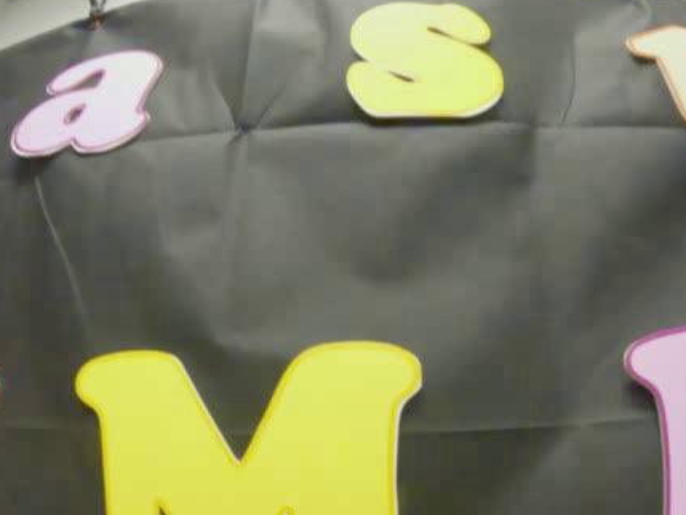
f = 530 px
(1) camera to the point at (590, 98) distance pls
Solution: 0.566 metres
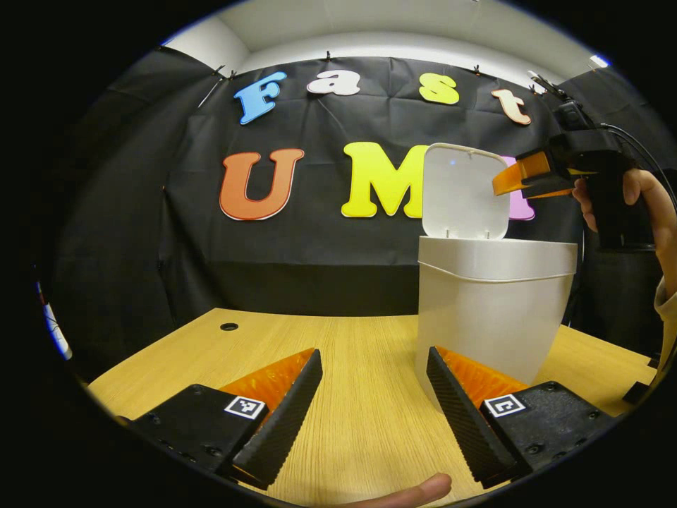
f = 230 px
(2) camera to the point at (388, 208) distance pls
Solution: 0.652 metres
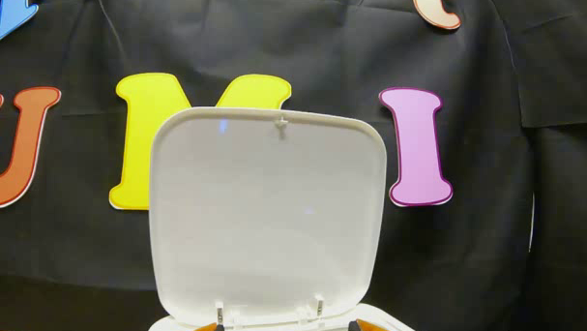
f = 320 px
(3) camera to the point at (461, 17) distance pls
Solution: 0.714 metres
